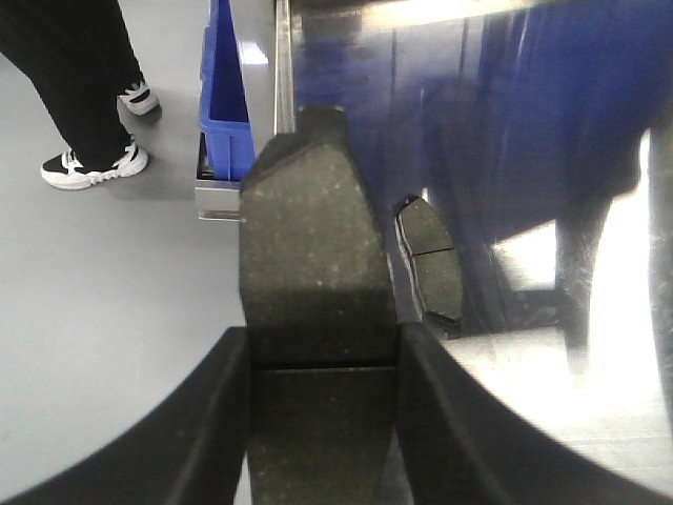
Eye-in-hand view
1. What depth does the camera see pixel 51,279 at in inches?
48.7 inches
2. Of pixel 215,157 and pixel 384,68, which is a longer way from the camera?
pixel 215,157
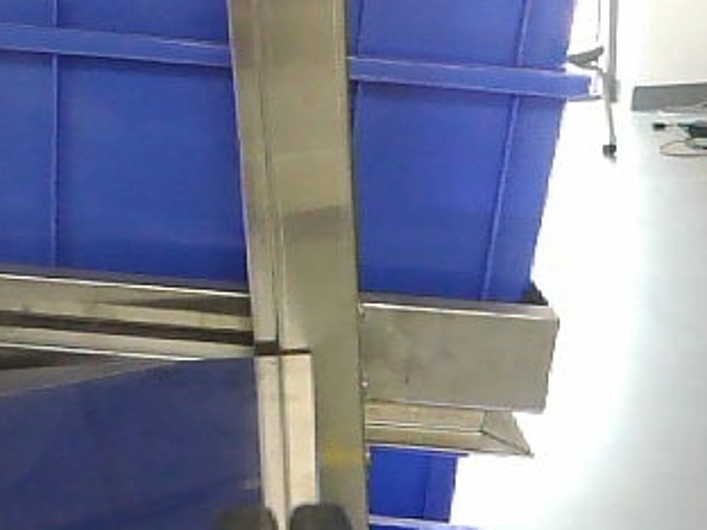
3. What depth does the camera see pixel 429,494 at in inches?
52.0 inches
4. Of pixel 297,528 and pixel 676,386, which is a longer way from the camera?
pixel 676,386
